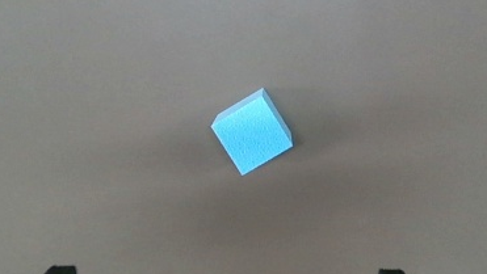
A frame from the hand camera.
Query: What width must the gripper clear to close on the light blue block seen at (252, 133)? No need to be exact. Answer in a sentence.
Result: It's about 64 millimeters across.
Query: Could you estimate how far the light blue block seen at (252, 133) is from the camera? No need to be exact. Tell me briefly.
Result: Roughly 507 millimeters from the viewpoint.
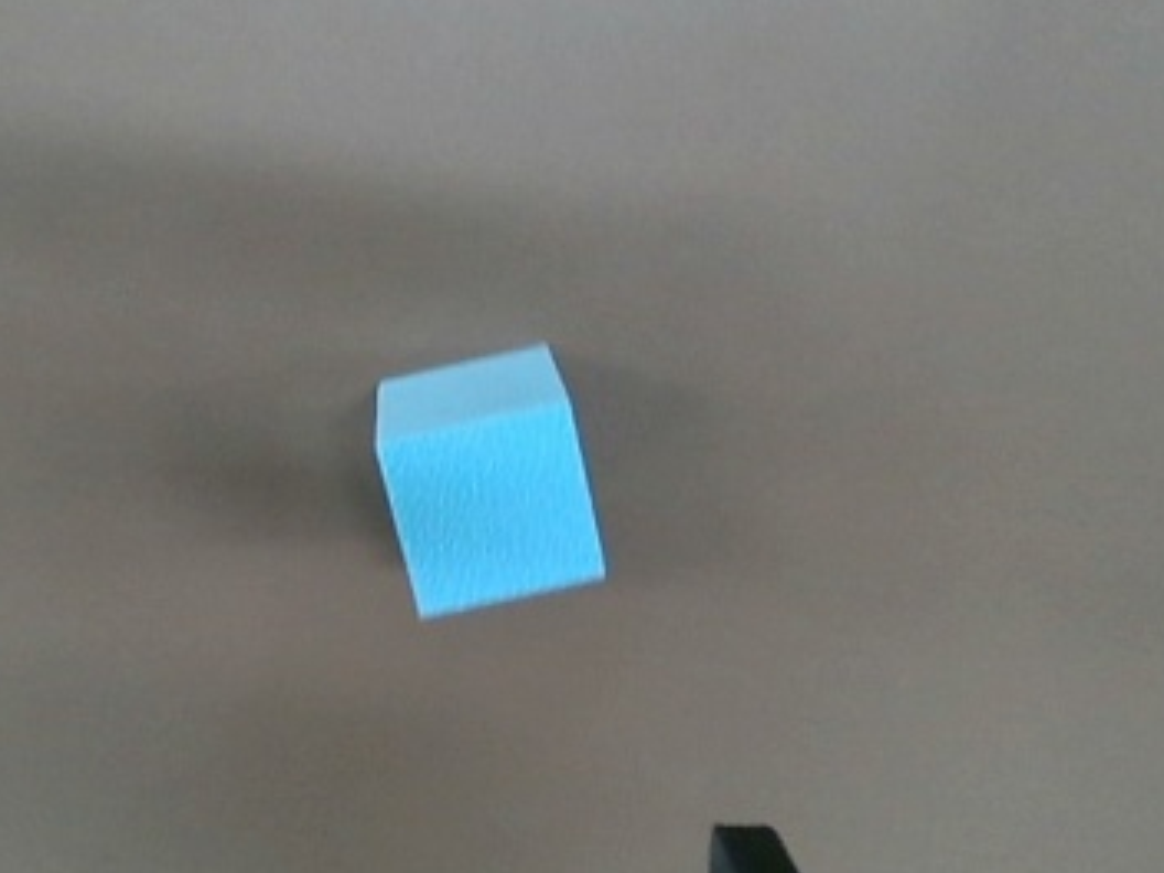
Query: What width must the gripper clear to close on the blue block seen at (477, 434)? No need to be exact. Answer in a sentence.
Result: It's about 60 millimeters across.
Query: Could you estimate how far the blue block seen at (477, 434) is from the camera? No need to be exact. Tell me briefly.
Result: Roughly 385 millimeters from the viewpoint.
